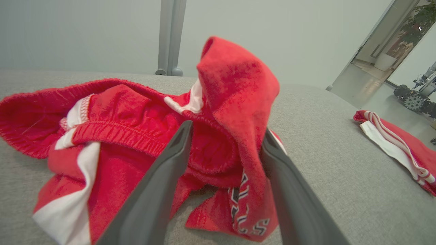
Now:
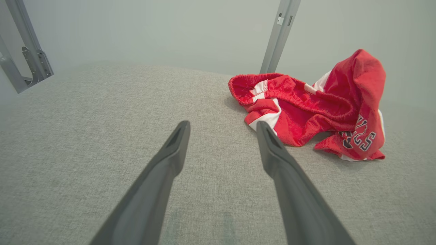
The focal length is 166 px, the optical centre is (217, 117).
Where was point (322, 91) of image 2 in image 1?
[194, 110]
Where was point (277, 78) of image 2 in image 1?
[106, 92]
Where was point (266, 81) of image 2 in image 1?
[87, 100]
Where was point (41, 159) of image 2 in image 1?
out of view
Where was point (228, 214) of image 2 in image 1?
out of view
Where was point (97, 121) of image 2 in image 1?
out of view
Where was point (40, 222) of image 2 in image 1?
out of view
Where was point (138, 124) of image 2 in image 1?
out of view
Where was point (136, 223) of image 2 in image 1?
on the gripper
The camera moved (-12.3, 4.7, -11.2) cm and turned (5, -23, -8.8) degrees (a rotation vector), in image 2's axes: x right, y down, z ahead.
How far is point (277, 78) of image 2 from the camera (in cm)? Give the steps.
In image 1: (106, 92)
Lens distortion: small
Without the rotation = (106, 92) rotated by (-5, 23, 8.8) degrees = (189, 100)
Disparity in x = 189 - 277 = -88 px
Pixels from centre = 189 - 217 = -28 px
Depth = (focal length * move right - pixels from centre * move ahead) / disparity = (166 * (-12.3) - (-28) * (-11.2)) / (-88) = (-2041.8 - 313.6) / (-88) = -2355.4 / (-88) = 26.8 cm
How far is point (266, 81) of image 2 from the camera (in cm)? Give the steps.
In image 1: (87, 100)
Lens distortion: small
Without the rotation = (87, 100) rotated by (-5, 23, 8.8) degrees = (175, 105)
Disparity in x = 175 - 266 = -91 px
Pixels from centre = 175 - 217 = -42 px
Depth = (focal length * move right - pixels from centre * move ahead) / disparity = (166 * (-12.3) - (-42) * (-11.2)) / (-91) = (-2041.8 - 470.4) / (-91) = -2512.2 / (-91) = 27.6 cm
